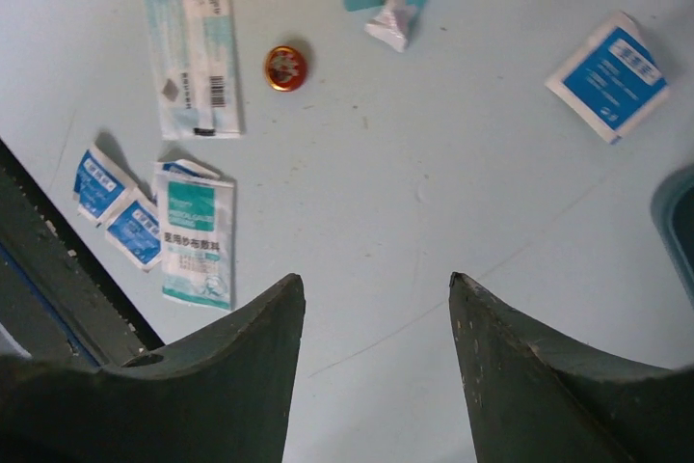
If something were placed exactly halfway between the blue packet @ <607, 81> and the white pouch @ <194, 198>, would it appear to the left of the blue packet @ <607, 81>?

Yes.

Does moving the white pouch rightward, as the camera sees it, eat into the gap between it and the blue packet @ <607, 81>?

Yes.

